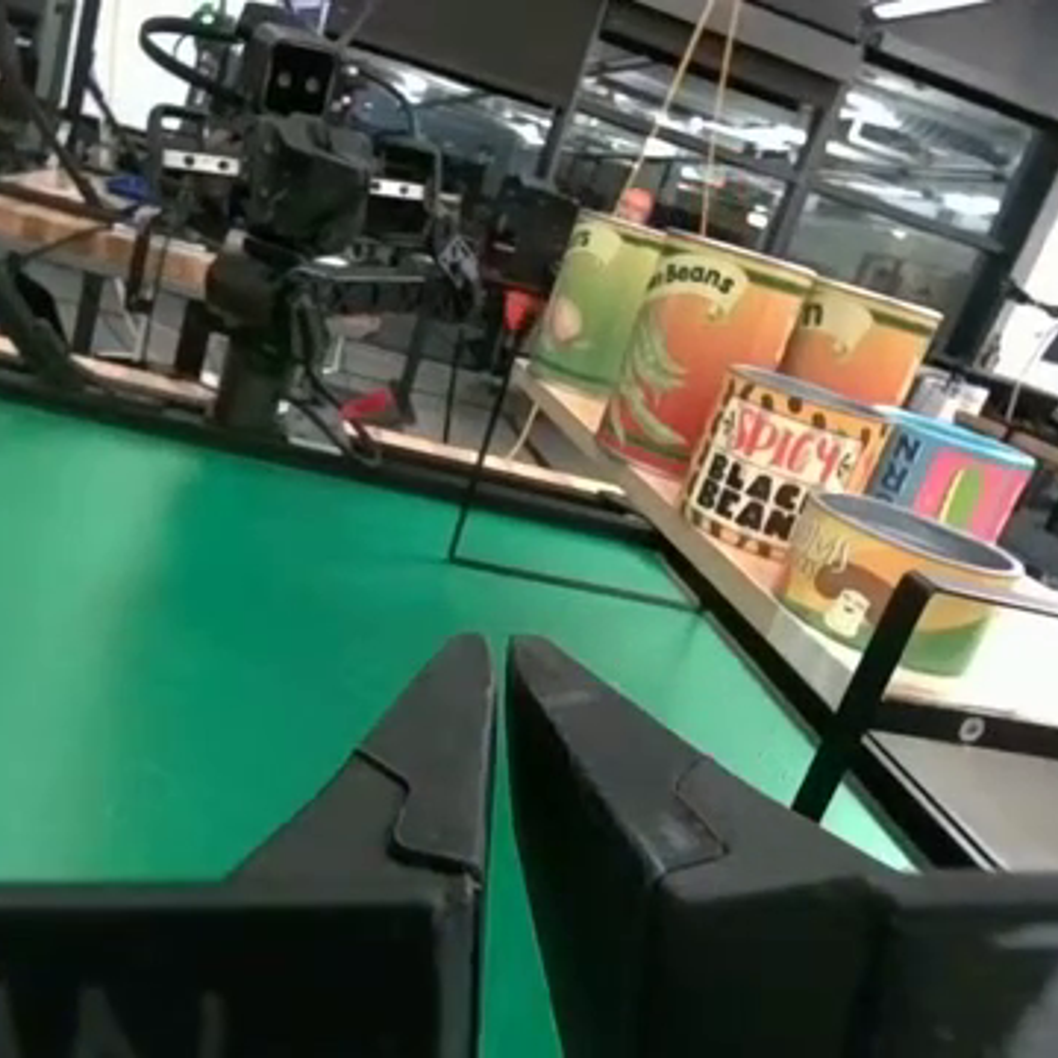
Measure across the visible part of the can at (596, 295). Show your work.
Actual size ~ 9.5 cm
Opposite edges: (563, 382), (625, 223)
Size in pixels = sqrt((625 - 563)**2 + (382 - 223)**2) = 171 px
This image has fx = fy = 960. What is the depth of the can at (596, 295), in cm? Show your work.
Depth = focal length * actual size / size in pixels = 960 * 9.5 / 171 = 53.3 cm
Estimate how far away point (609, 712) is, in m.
0.083
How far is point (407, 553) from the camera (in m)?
0.657
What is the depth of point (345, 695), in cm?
45.4
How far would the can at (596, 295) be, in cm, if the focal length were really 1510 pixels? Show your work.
Depth = focal length * actual size / size in pixels = 1510 * 9.5 / 171 = 83.9 cm
